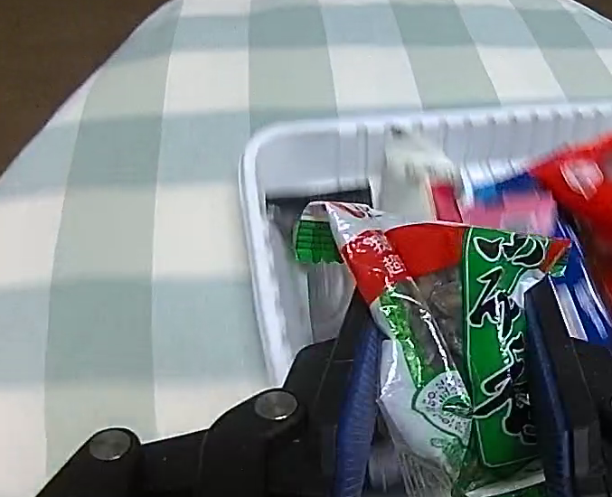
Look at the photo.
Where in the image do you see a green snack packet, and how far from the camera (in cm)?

(461, 356), 10.1 centimetres

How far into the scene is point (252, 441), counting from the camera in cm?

7.4 centimetres

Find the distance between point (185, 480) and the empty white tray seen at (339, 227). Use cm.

There isn't an empty white tray in this view.

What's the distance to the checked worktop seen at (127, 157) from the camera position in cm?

31.3 centimetres

